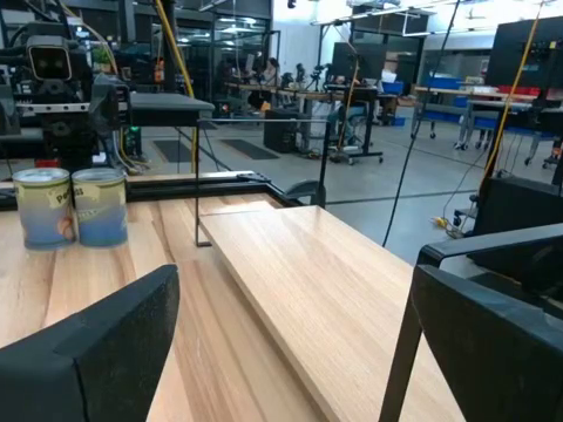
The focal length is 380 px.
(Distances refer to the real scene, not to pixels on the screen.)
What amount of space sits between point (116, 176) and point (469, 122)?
209.81 inches

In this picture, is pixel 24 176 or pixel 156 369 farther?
pixel 24 176

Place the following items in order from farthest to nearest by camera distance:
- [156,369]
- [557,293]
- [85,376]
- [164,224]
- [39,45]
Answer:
[557,293] → [164,224] → [39,45] → [156,369] → [85,376]

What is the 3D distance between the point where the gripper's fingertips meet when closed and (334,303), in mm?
265

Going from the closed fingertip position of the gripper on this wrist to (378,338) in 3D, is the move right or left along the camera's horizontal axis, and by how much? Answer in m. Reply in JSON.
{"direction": "right", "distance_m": 0.074}

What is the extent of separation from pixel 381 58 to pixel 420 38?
1.244m

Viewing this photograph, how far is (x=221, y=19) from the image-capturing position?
4387 millimetres

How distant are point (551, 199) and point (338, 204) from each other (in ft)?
5.224

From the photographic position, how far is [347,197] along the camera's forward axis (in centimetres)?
350.2

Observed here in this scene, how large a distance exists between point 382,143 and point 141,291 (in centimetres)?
553.0

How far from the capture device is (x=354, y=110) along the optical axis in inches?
174.36

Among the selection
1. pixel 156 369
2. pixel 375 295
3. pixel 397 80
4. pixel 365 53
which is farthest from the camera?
pixel 397 80

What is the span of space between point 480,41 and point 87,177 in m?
5.234

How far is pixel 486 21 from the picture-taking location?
4.502 m

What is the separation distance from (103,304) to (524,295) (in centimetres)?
242.8

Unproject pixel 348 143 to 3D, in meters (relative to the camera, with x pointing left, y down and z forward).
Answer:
(-0.843, -0.850, 4.845)

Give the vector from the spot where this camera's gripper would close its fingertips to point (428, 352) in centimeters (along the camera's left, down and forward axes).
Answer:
(-11.1, 9.4, 19.7)

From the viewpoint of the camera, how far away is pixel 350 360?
11.44 inches

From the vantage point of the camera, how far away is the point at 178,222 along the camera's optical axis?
63.1 cm

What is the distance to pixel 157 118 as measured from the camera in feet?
3.501

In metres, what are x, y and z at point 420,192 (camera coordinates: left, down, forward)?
(-1.370, -0.179, 3.820)

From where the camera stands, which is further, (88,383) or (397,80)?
(397,80)

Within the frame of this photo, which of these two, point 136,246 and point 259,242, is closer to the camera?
point 259,242

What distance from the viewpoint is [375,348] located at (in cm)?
30.6

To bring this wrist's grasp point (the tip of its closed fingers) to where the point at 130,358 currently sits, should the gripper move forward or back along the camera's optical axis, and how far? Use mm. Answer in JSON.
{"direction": "back", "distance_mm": 35}

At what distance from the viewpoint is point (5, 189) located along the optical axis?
0.656m

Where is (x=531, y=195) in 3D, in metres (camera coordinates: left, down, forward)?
(-1.344, -0.085, 2.087)
